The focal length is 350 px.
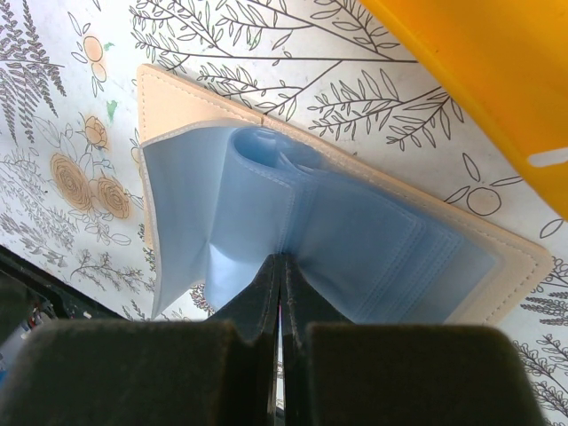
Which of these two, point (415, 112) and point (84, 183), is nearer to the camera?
point (415, 112)

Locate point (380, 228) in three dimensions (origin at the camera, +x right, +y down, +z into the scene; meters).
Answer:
(0.032, 0.004, 0.117)

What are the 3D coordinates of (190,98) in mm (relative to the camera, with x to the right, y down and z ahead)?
(-38, -47, 140)

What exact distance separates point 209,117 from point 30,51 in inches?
4.85

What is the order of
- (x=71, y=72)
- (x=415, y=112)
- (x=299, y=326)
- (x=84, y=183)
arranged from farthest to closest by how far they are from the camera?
1. (x=84, y=183)
2. (x=71, y=72)
3. (x=415, y=112)
4. (x=299, y=326)

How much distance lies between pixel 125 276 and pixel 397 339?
9.62 inches

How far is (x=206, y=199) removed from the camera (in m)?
0.157

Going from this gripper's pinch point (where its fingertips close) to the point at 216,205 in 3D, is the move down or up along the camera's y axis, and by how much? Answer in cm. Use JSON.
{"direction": "up", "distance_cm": 2.5}

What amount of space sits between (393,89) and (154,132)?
0.107 meters

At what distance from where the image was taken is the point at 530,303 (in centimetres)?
11.0

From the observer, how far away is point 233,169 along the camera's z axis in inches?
5.07

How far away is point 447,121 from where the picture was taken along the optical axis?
9.9 centimetres

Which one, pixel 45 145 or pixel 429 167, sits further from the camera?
pixel 45 145

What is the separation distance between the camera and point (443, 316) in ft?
0.402

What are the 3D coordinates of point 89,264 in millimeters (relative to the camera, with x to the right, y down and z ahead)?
(-149, 37, 264)

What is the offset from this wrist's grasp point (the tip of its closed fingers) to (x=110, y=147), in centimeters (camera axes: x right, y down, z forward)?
(-9.1, -5.6, 3.5)

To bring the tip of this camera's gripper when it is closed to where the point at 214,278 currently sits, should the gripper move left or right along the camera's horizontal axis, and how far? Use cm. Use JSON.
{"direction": "left", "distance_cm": 3.4}

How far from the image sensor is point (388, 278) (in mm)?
124

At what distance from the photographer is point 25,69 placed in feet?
0.630

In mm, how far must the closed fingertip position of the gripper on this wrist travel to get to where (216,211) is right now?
37

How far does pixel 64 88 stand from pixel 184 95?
87 mm

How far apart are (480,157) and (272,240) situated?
78 millimetres

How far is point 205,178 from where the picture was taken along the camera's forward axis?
152mm

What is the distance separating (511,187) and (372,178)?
4.1 centimetres

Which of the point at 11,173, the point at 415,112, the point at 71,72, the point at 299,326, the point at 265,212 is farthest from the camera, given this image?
the point at 11,173

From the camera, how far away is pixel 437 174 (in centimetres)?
10.7

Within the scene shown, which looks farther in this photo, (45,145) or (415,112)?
(45,145)
